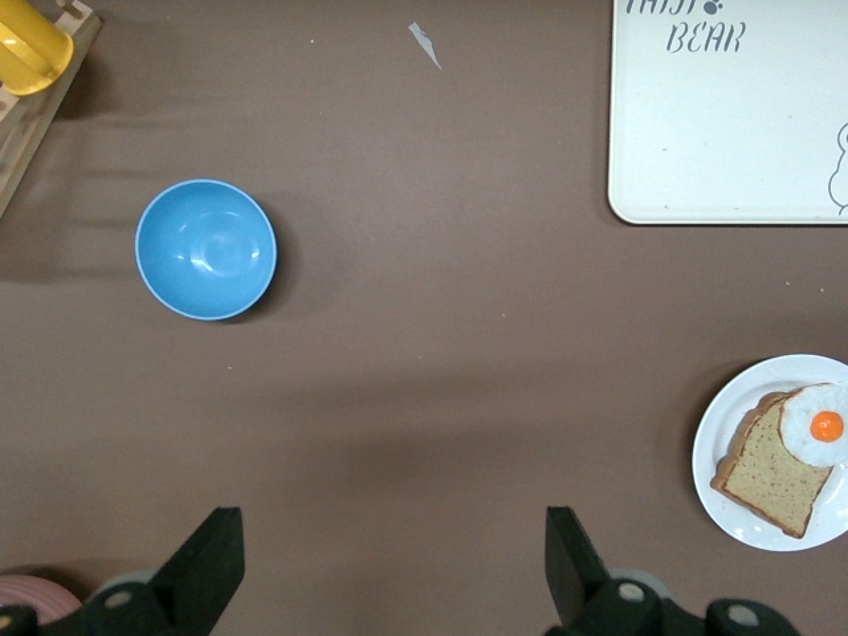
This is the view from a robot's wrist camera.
For the next grasp on the glossy blue bowl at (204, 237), shift left or shift right? Use a full sentence.
Answer:
Relative to my fingers, the glossy blue bowl is on my left.
up/down in my cam frame to face the glossy blue bowl
Use a full sentence.
Answer:
To point right at the glossy blue bowl, the image-frame shift for the gripper is up.
With 900 millimeters more along my pointing direction, would I still be short of the glossy blue bowl? True or false?
Answer:
False
